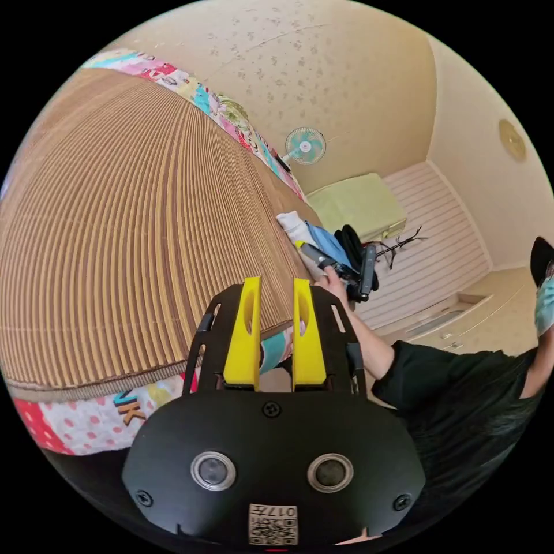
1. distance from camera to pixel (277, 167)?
109.0 cm
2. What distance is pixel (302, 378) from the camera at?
6.2 cm
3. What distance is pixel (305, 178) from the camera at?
193.8 cm
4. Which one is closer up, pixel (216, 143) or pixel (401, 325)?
pixel (216, 143)
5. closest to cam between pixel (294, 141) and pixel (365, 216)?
pixel (294, 141)
